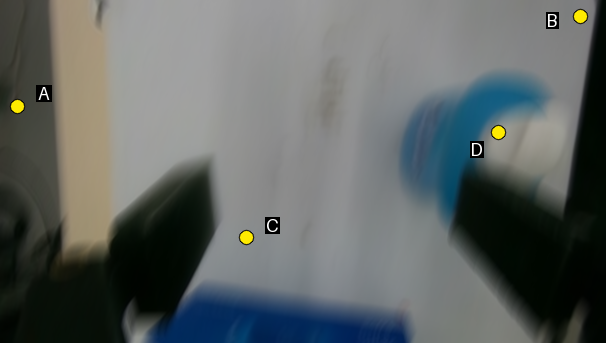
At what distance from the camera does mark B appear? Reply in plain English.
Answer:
I'd estimate 11 in.
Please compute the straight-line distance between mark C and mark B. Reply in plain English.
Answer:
approx 15 in
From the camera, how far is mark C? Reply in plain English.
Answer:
I'd say 14 in.
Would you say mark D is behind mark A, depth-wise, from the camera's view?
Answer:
no
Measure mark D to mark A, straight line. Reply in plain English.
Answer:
Roughly 61 in.
